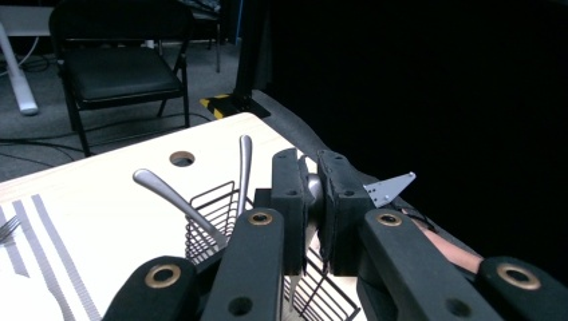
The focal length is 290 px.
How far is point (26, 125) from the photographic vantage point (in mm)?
1438

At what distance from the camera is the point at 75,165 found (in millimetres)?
516

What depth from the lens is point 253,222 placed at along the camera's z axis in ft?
0.229

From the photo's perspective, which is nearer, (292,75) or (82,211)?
(82,211)

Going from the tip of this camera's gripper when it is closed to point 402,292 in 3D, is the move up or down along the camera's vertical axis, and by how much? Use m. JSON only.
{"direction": "down", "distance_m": 0.017}

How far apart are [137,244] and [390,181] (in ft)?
1.275

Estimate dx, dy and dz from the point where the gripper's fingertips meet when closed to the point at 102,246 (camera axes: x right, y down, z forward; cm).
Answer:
(-27.1, 11.7, 30.2)

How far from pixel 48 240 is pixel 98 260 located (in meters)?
0.078

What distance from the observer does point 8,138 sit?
4.434 ft

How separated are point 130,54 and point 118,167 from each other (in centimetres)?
99.8

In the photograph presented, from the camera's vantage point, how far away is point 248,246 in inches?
2.42

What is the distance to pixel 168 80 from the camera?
1200mm

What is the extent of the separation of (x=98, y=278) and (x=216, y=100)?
1640 mm

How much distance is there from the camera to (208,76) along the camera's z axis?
219.3cm

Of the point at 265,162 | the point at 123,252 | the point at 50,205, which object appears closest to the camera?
the point at 123,252

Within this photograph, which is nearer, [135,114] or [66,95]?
[66,95]

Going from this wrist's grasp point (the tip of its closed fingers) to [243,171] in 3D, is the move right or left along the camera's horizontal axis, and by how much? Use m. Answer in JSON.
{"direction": "left", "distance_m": 0.061}

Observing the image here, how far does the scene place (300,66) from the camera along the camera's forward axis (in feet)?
5.236

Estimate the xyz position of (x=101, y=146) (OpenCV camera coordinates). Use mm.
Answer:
(-894, -70, 1412)

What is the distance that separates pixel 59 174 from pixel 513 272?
0.613 meters

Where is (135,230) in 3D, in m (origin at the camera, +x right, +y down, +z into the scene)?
(-0.228, 0.108, 0.446)

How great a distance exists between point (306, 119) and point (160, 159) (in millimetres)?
1217

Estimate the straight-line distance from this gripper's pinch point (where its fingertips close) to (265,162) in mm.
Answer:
526

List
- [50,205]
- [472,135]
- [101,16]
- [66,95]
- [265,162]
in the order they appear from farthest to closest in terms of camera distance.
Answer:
1. [66,95]
2. [472,135]
3. [101,16]
4. [265,162]
5. [50,205]

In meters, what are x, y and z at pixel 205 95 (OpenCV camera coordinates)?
(-0.537, -0.446, 1.988)

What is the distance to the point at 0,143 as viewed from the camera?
4.320 ft

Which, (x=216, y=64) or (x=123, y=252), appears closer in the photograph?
(x=123, y=252)
